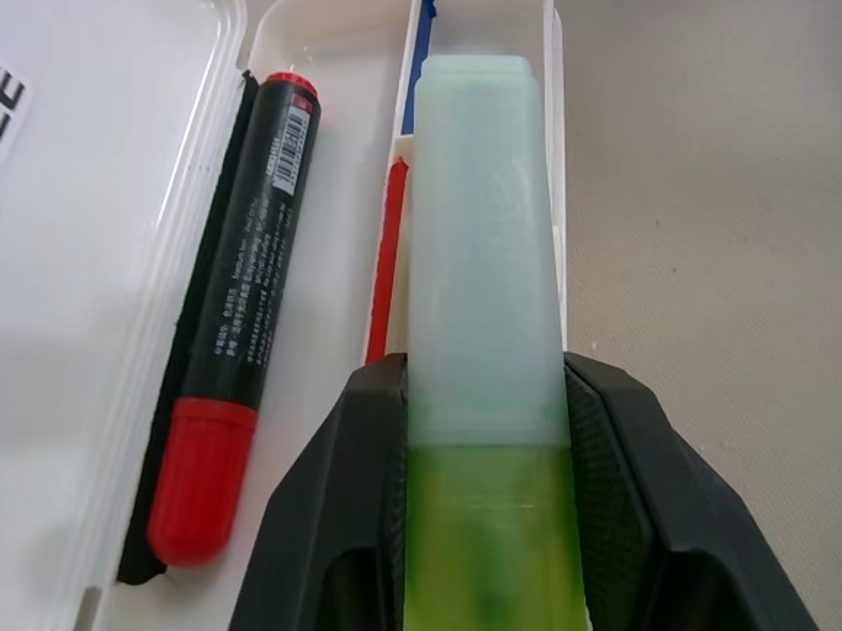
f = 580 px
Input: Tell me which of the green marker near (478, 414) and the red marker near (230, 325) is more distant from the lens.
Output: red marker
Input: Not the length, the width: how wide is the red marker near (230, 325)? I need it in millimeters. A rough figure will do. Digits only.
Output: 17
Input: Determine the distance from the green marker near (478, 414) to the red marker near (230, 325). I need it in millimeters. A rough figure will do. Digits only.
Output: 70
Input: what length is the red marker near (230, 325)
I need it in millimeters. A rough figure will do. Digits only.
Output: 127
